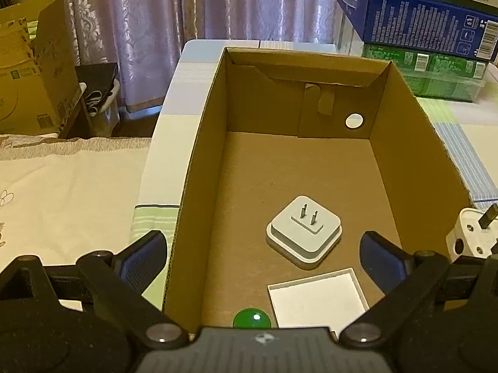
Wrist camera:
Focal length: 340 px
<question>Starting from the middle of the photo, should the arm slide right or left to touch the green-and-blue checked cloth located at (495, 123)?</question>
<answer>right</answer>
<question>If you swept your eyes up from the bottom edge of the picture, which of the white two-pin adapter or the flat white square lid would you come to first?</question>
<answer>the flat white square lid</answer>
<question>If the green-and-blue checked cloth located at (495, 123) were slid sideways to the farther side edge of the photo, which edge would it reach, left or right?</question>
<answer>left</answer>
